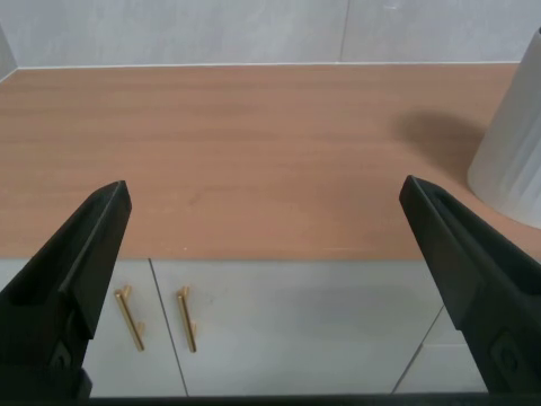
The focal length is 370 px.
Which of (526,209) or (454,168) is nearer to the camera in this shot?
(526,209)

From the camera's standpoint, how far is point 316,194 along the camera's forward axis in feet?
1.593

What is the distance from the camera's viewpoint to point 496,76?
0.839 metres

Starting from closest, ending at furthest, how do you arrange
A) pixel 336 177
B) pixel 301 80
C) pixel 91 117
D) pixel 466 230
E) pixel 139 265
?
pixel 466 230, pixel 139 265, pixel 336 177, pixel 91 117, pixel 301 80

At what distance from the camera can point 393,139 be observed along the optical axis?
1.985 ft

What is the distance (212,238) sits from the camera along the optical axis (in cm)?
41.7

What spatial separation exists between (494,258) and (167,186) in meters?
0.442

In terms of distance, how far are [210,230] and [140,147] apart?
226mm

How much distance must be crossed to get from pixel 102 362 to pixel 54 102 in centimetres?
50.3

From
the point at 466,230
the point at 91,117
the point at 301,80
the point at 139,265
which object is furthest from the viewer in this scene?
the point at 301,80

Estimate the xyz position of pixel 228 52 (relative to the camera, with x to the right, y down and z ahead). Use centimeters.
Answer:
(-10.0, -35.0, 83.9)

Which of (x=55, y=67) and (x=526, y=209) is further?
(x=55, y=67)

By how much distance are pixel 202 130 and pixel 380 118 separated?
31.4 centimetres

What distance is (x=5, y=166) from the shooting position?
1.682 feet

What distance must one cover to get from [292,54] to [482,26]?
42.1 centimetres

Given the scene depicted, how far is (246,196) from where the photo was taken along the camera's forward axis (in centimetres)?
47.7

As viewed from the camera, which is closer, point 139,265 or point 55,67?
point 139,265

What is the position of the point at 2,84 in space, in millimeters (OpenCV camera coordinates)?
(-592, -264, 750)

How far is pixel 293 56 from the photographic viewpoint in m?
0.857

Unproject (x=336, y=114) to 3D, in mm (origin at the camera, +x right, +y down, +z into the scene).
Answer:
(117, -160, 668)

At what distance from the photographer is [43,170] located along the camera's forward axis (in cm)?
50.6

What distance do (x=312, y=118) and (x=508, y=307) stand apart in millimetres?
595

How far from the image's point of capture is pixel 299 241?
0.419m
